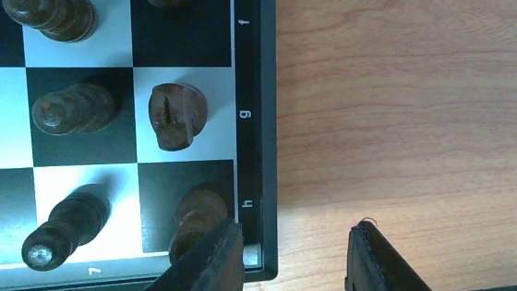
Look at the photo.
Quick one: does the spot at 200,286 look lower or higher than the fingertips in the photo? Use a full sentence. In the photo, the spot at 200,286 appears lower than the fingertips.
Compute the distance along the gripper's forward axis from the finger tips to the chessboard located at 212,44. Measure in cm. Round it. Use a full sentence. Looking down the gripper's axis, the fingertips are behind the chessboard located at 212,44 by 5 cm.
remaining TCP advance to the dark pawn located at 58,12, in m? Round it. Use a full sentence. In the pointing direction, the distance still to close between the jaws and the dark pawn located at 58,12 is 0.02 m.
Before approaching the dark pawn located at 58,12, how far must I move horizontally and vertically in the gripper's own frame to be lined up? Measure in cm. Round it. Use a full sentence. To center the dark pawn located at 58,12 on the tool axis, the gripper moves 6 cm left and 6 cm up.
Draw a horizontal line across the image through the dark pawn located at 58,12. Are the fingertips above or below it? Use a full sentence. The fingertips appear below the dark pawn located at 58,12 in the image.
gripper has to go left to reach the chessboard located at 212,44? Yes
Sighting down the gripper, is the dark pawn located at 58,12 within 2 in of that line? No
